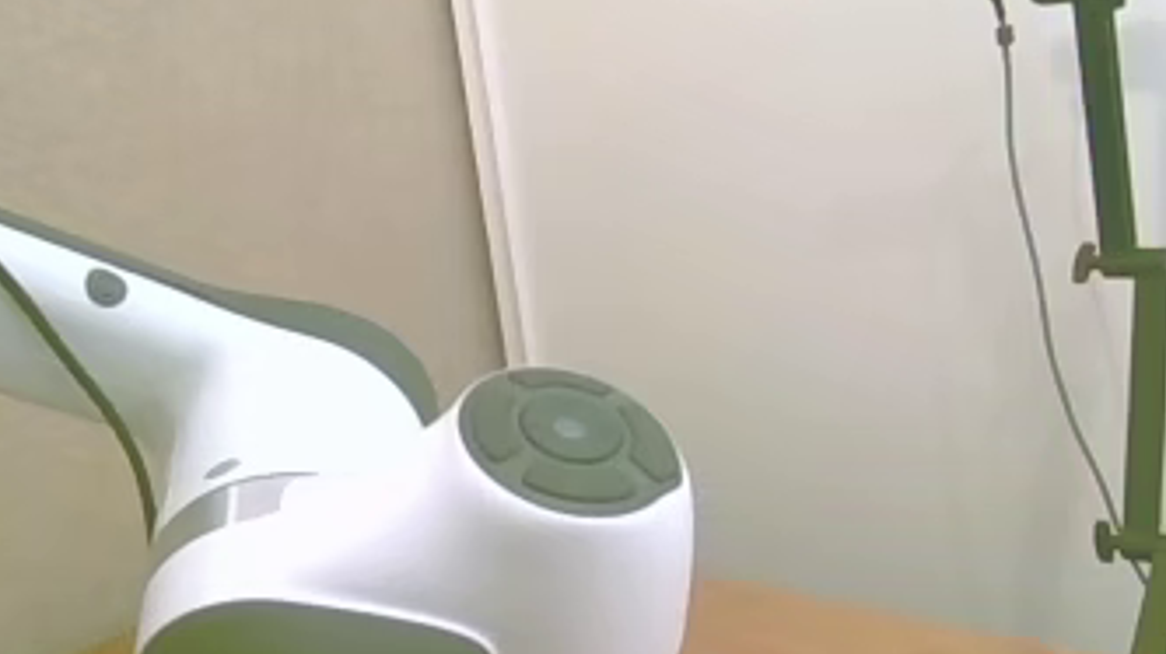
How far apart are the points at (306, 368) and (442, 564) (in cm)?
10.8
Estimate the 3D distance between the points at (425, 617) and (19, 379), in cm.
17.0
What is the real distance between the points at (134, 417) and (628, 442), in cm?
19.0
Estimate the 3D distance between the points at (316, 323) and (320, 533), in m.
0.11
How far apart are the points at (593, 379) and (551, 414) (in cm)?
2.6
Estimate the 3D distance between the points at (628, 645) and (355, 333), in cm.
15.7
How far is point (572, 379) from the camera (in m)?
0.43
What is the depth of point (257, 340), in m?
0.48
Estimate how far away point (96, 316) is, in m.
0.46
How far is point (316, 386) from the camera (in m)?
0.47
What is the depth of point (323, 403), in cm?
46.4
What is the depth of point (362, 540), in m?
0.40
